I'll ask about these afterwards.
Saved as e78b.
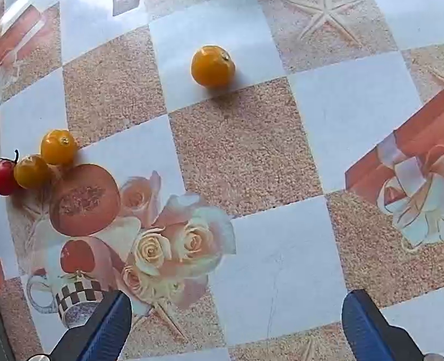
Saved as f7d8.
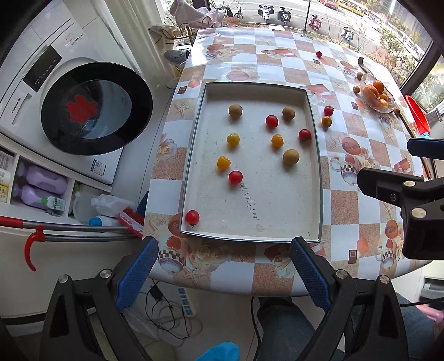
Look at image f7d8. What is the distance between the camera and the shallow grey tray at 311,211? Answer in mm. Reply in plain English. From the lens, the shallow grey tray at 311,211 is about 258 mm away.
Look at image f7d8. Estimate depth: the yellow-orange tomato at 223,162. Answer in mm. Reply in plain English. The yellow-orange tomato at 223,162 has a depth from the camera of 273 mm.
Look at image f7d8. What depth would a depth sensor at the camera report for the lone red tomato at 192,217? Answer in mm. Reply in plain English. The z-distance from the camera to the lone red tomato at 192,217 is 258 mm.
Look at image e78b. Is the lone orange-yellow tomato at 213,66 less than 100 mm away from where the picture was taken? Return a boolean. False
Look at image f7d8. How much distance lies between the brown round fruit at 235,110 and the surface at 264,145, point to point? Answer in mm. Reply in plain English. The segment joining the brown round fruit at 235,110 and the surface at 264,145 has a length of 84 mm.
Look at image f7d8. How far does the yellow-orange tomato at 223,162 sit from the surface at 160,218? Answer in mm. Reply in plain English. The vector from the surface at 160,218 to the yellow-orange tomato at 223,162 has a length of 145 mm.
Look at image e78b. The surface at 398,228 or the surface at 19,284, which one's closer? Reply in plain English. The surface at 19,284 and the surface at 398,228 differ in depth, and the closer of them is the surface at 398,228.
